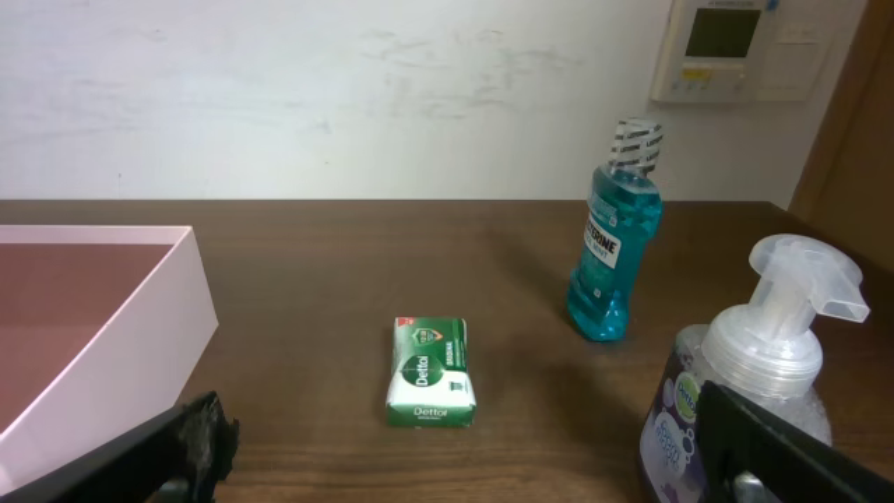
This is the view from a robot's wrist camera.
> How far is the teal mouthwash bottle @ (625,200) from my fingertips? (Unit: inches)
~10.9 in
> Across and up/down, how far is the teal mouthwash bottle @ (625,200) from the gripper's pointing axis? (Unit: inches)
right: 5.1 in and down: 1.3 in
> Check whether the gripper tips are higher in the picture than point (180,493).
yes
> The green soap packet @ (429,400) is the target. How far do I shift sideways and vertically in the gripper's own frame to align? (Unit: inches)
left: 0.4 in and down: 5.3 in
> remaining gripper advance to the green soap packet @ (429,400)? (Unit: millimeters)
~148 mm
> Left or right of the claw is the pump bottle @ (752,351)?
right
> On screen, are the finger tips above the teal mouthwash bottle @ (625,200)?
no
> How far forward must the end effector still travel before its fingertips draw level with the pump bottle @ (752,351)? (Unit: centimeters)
~8.7 cm
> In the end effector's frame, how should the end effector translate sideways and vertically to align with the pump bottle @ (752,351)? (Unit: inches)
right: 5.2 in and down: 1.9 in
